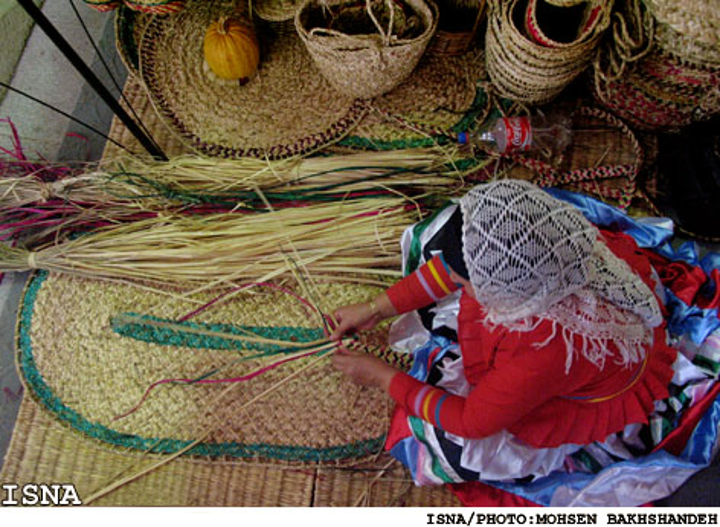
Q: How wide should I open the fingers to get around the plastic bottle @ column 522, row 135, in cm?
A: 9.5 centimetres.
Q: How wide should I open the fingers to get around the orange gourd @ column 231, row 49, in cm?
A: 17.9 centimetres.
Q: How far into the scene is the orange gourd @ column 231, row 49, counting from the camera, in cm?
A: 168.9 centimetres.
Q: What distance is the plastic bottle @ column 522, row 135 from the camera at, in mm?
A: 1639 millimetres.
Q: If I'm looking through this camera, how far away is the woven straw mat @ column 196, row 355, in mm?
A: 1546 millimetres.
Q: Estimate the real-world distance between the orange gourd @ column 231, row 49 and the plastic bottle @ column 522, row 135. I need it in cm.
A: 83.8 centimetres.
